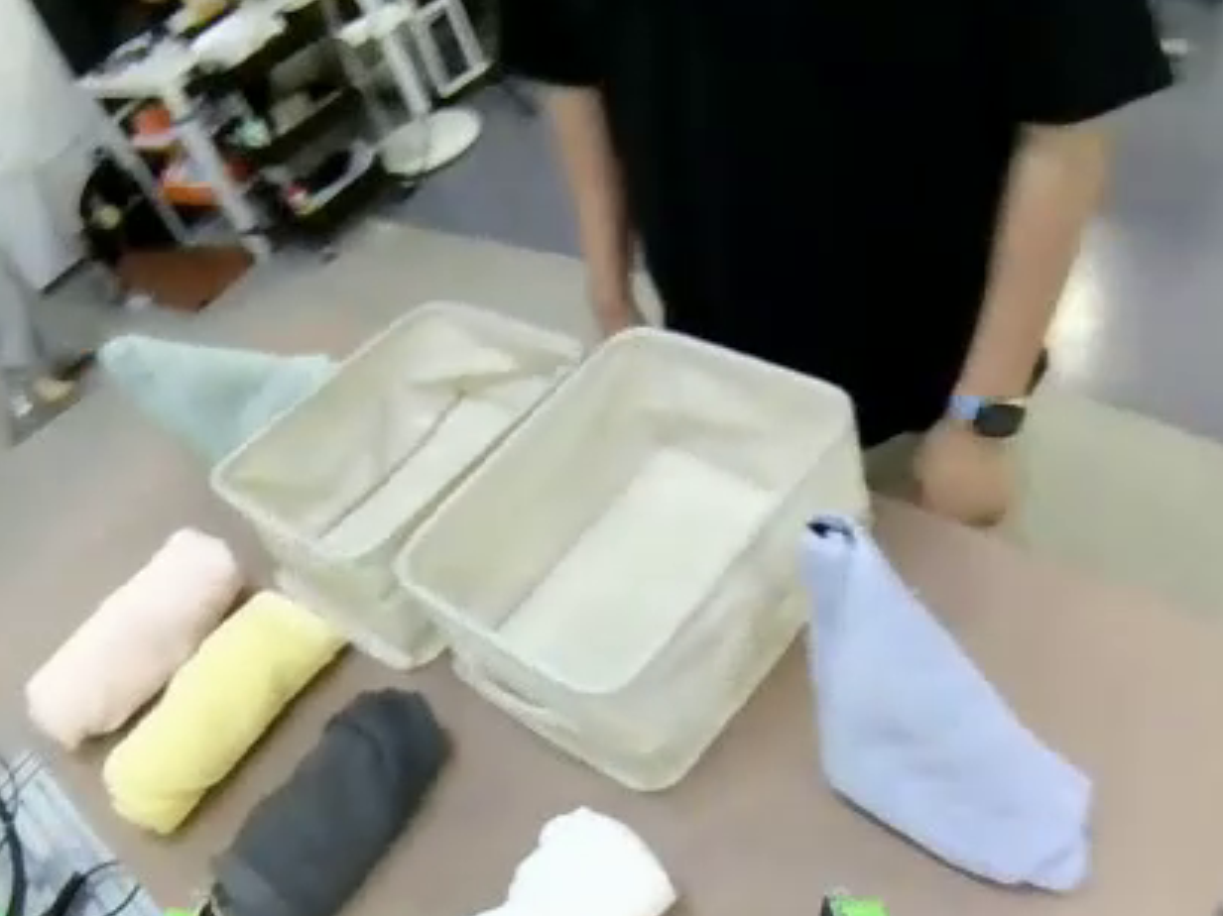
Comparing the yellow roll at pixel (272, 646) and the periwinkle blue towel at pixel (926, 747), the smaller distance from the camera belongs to the periwinkle blue towel.
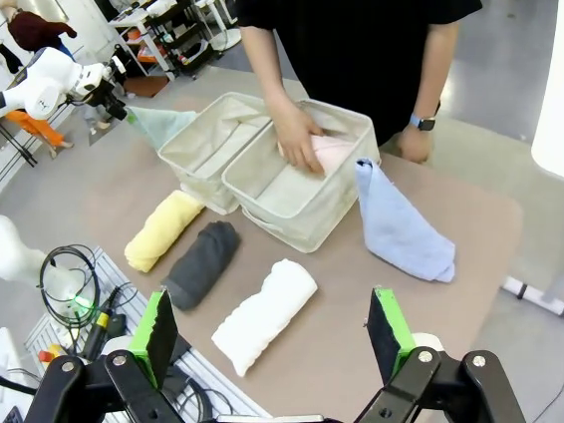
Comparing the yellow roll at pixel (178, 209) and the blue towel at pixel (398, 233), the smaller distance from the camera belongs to the blue towel.
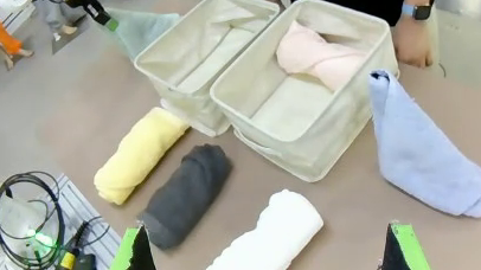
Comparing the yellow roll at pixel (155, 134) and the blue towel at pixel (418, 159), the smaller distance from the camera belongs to the blue towel.
